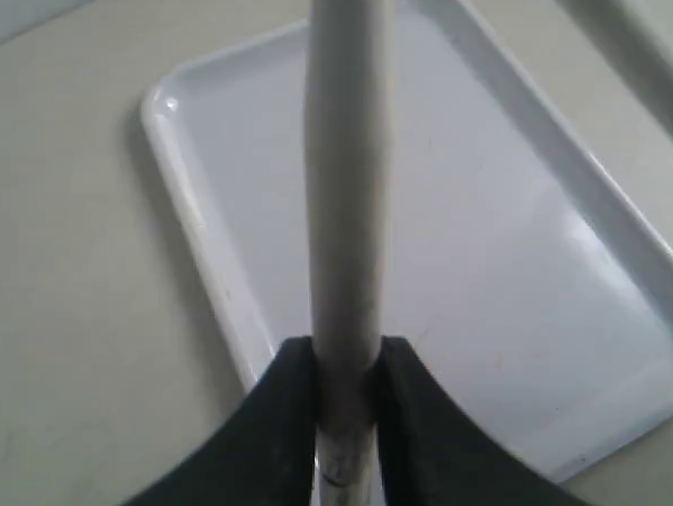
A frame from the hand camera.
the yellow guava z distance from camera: not visible
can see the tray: true
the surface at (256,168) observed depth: 28.5 cm
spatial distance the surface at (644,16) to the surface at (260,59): 23.1 cm
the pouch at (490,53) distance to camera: can't see any pouch
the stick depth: 7.9 cm
